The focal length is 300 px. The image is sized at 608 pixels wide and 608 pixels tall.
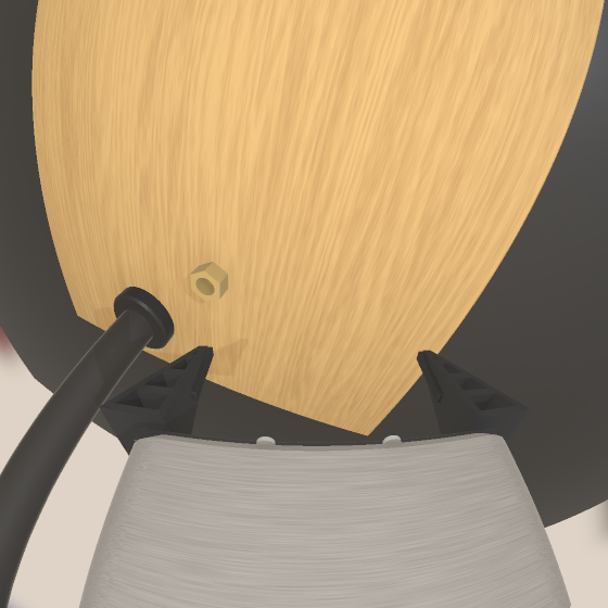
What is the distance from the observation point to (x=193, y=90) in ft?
0.58

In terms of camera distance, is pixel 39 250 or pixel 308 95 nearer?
pixel 308 95

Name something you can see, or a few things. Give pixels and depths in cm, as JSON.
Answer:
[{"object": "nut", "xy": [205, 286], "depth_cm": 28.8}]

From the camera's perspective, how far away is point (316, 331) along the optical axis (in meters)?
0.30

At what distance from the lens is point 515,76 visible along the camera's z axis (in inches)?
4.69

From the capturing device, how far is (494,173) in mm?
164

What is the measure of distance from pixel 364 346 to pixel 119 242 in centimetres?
28.9

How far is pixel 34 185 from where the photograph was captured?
114.0 cm

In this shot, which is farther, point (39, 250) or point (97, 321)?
point (39, 250)

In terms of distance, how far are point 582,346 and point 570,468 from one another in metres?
1.57

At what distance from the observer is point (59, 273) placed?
60.85 inches

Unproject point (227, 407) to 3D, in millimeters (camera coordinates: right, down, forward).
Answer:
(-505, 683, 1874)

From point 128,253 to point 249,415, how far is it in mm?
1747

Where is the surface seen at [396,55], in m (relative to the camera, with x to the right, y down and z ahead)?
(0.057, -0.154, 0.137)

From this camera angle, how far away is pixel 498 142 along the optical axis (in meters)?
0.15

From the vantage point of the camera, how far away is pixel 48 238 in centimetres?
137.0

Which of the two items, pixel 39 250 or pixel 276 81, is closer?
pixel 276 81

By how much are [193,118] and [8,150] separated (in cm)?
205.5
